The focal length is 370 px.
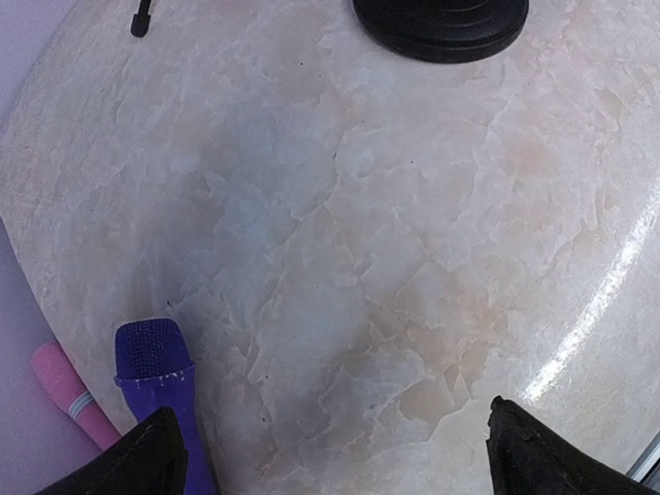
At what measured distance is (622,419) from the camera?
0.457 ft

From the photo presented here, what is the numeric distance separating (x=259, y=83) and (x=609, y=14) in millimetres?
246

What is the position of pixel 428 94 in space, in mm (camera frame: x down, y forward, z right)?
(-86, 187, 55)

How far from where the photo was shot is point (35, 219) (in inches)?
10.96

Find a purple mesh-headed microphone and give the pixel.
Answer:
(155,356)

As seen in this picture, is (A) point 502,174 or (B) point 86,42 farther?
(B) point 86,42

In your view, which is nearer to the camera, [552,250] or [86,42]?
[552,250]

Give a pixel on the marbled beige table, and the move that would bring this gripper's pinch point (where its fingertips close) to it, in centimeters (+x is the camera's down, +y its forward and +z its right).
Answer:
(414, 258), offset (-4.6, 8.7, 4.1)

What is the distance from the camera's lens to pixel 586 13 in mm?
162

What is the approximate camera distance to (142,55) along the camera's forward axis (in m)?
0.256

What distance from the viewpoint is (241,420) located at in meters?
0.198

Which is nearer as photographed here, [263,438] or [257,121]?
[263,438]

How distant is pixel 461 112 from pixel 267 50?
134 millimetres

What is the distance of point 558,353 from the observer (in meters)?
0.156

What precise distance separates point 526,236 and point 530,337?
5.1cm

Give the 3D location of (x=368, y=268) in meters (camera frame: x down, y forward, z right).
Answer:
(0.011, 0.187, 0.019)

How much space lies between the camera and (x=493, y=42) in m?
0.170

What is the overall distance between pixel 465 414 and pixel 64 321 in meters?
0.311

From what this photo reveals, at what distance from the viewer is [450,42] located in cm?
17.3
